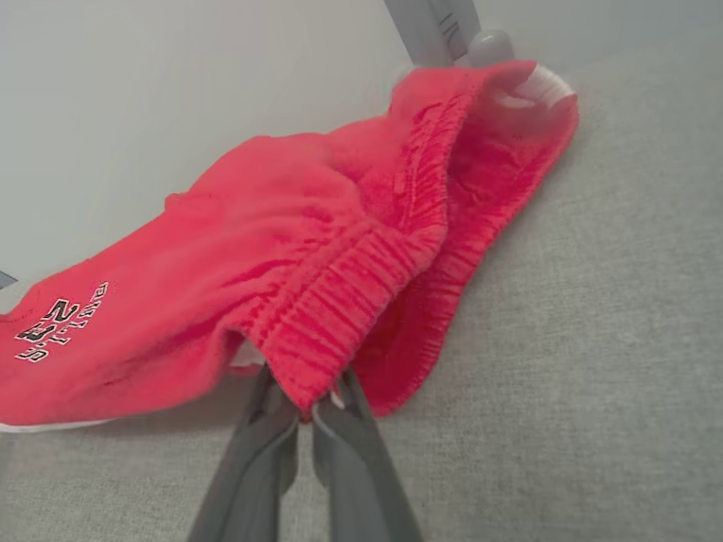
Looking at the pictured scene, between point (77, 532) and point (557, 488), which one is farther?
point (77, 532)

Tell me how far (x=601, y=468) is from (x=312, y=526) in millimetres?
87

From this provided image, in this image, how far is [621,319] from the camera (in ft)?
0.486

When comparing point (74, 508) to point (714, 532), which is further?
point (74, 508)

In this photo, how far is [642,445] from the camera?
0.408 feet

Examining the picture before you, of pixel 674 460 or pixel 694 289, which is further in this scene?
pixel 694 289

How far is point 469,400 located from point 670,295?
0.215 ft

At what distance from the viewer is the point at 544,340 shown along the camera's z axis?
154mm

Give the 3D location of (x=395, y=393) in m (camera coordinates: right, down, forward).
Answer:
(0.011, 0.041, 0.157)

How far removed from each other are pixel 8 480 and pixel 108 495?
4.21 inches

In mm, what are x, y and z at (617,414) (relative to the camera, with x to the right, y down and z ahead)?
(69, 39, 131)

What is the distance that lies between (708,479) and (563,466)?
1.23 inches

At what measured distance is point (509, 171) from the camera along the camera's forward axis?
0.181 metres

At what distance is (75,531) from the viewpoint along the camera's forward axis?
0.195m

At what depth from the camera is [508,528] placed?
12.4cm

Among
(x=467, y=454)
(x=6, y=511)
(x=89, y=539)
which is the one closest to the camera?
(x=467, y=454)

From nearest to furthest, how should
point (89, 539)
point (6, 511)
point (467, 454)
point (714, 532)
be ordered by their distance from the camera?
point (714, 532)
point (467, 454)
point (89, 539)
point (6, 511)

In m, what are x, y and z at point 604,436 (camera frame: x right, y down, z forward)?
(0.065, 0.045, 0.129)

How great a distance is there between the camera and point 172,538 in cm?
16.7

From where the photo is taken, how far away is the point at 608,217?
0.571 ft

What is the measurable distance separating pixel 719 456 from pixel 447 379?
0.236 ft

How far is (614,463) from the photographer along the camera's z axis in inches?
4.89

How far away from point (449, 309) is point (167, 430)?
0.469 ft
